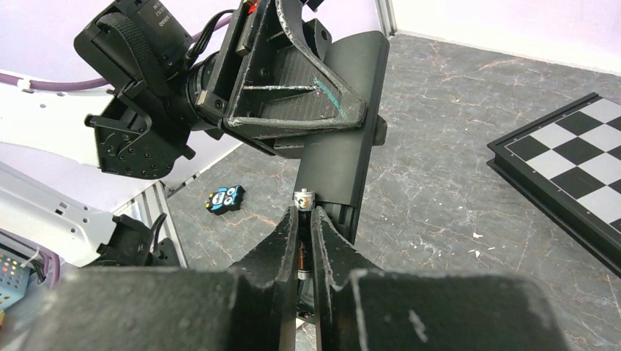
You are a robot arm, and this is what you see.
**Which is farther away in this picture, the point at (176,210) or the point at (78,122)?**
The point at (176,210)

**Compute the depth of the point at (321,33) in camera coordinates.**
22.5 cm

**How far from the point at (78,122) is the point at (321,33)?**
21.7 cm

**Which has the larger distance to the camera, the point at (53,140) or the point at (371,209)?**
The point at (371,209)

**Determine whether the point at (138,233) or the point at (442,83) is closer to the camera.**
The point at (138,233)

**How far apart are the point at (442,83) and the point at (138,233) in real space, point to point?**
59.0 cm

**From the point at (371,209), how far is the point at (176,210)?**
41.1 cm

